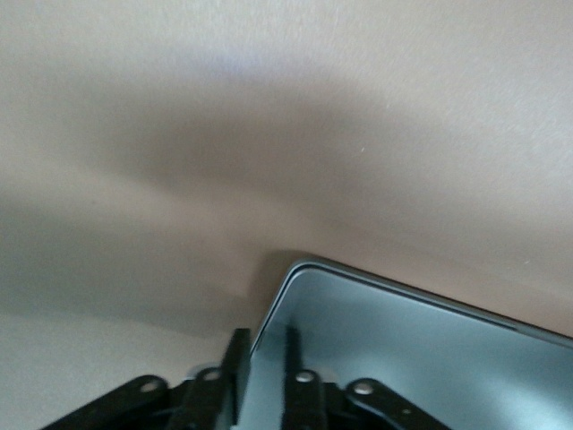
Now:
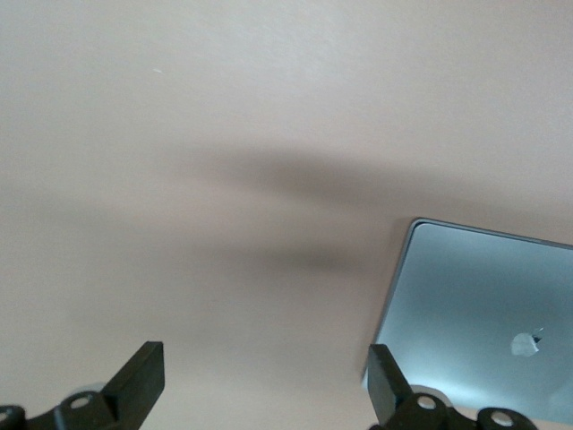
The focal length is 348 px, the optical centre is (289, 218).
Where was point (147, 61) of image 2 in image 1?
out of view
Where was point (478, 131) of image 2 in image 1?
[466, 94]
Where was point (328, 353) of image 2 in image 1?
out of view
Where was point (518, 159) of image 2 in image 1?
[523, 175]
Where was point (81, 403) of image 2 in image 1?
on the gripper
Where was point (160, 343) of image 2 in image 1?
on the gripper
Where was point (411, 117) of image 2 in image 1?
[323, 20]
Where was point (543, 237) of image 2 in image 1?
[517, 319]
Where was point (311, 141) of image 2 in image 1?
[40, 20]
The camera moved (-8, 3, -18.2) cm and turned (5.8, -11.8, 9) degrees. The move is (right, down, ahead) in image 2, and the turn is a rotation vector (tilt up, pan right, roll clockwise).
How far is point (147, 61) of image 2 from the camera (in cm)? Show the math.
In image 1: out of view, so can't triangulate
Depth ~ 28.8 cm
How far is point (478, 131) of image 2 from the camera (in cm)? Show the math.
In image 1: (466, 94)
Lens distortion: small
With the camera's turn undone = (466, 94) rotated by (-5.8, 11.8, -9) degrees = (536, 85)
Disparity in x = 536 - 478 = 58 px
Pixels from centre = 536 - 289 = 247 px
Depth = (focal length * move right - pixels from centre * move ahead) / disparity = (348 * (-8) - 247 * (-18.2)) / 58 = (-2784 - (-4495.4)) / 58 = 1711.4 / 58 = 29.5 cm
